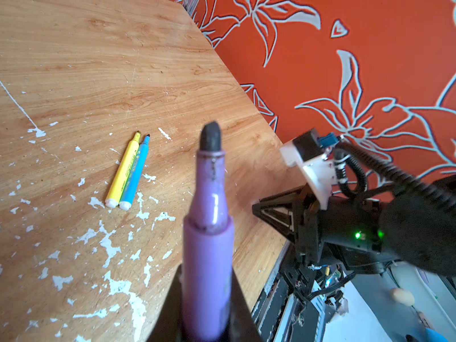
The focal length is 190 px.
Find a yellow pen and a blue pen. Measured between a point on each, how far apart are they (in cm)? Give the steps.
Yellow pen: at (122, 173), depth ≈ 25.7 cm
Blue pen: at (128, 196), depth ≈ 24.7 cm
Difference in the image plane ≈ 2.9 cm
Depth difference = 25.7 - 24.7 = 1.0 cm
Straight-line distance = √(difference in the image plane² + depth difference²) = √(2.9² + 1.0²) = 3.1 cm
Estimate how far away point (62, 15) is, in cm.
34.4
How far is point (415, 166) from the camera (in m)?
0.491
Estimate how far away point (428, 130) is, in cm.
45.7
